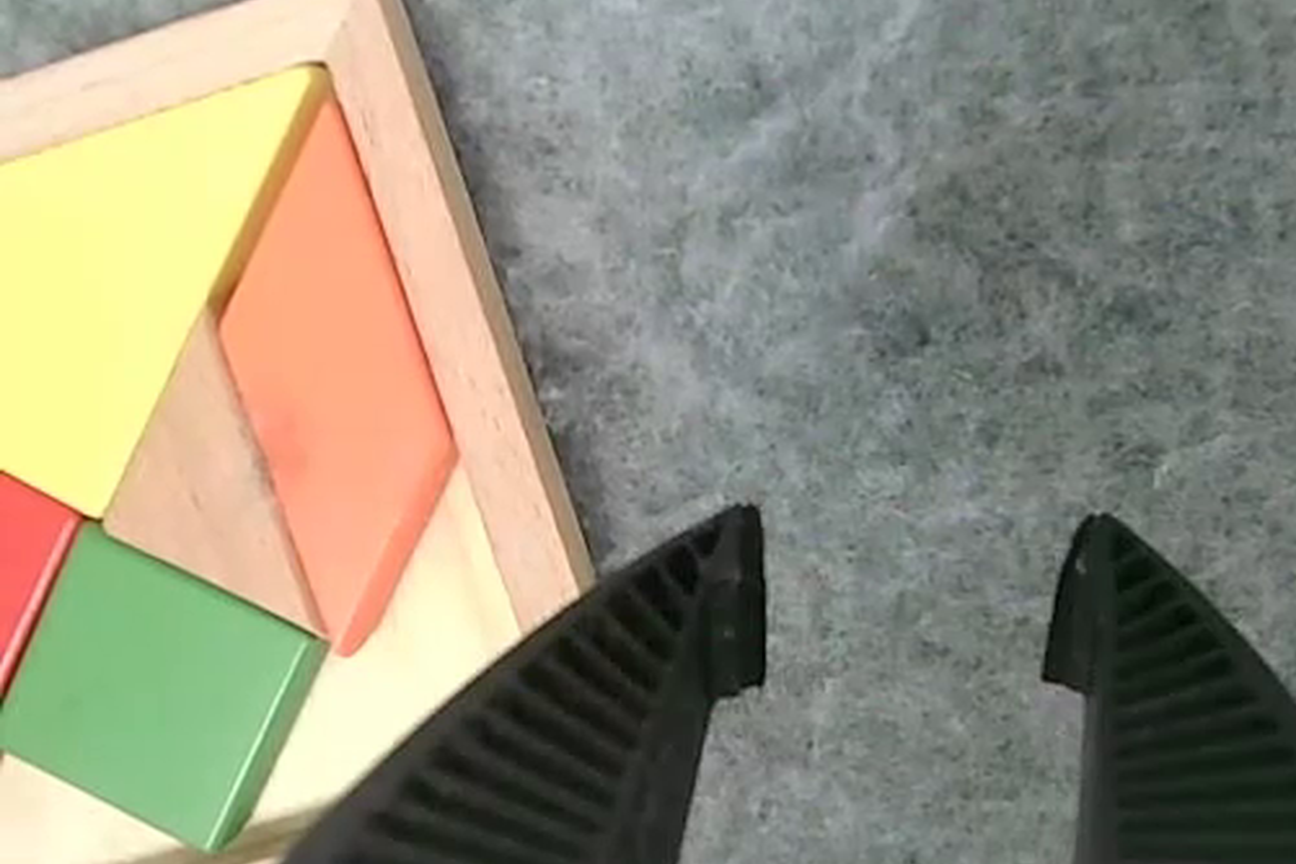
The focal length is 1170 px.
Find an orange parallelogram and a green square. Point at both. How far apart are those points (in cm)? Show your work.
Orange parallelogram: pixel (337, 404), depth: about 16.7 cm
Green square: pixel (156, 684), depth: about 17.3 cm
Offset in the image plane: about 5.0 cm
Depth offset = 17.3 - 16.7 = 0.6 cm
Total distance = sqrt(offset in the image plane^2 + depth offset^2) = sqrt(5.0^2 + 0.6^2) = 5.0 cm
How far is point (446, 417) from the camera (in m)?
0.17
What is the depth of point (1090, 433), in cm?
17.0
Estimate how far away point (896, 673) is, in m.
0.17
